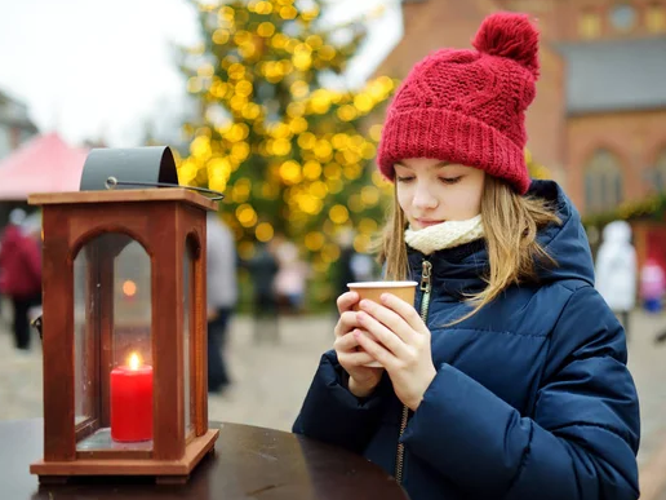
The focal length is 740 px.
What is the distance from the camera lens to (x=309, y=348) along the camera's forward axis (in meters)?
11.4

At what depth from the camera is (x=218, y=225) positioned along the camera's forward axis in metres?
7.06

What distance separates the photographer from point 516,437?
125 cm

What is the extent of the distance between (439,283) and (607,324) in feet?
1.15

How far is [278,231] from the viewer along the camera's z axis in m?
17.5

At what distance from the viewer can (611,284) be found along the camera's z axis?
38.4 ft

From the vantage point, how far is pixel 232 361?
32.4ft

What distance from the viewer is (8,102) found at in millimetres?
32093

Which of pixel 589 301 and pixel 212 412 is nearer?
pixel 589 301

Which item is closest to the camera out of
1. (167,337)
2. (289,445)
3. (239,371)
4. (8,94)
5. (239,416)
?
(167,337)

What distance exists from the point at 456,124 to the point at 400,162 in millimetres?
159

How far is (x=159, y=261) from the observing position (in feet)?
3.68

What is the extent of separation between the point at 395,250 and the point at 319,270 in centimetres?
1718

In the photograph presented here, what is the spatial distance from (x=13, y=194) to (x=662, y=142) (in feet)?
109

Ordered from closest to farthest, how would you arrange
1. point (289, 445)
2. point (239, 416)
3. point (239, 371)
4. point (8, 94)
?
point (289, 445) → point (239, 416) → point (239, 371) → point (8, 94)

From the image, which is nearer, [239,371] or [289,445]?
[289,445]

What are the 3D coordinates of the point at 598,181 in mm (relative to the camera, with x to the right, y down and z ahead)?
(12691, -3274, 35460)

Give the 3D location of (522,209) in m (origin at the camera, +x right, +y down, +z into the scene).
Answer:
(0.40, -0.08, 1.57)

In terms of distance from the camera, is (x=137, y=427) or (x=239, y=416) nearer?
(x=137, y=427)

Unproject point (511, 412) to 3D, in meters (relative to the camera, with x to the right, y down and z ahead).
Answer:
(0.31, 0.28, 1.28)

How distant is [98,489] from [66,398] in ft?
0.49

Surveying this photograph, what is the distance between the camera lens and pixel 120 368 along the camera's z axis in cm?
122

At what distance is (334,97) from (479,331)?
52.7 ft
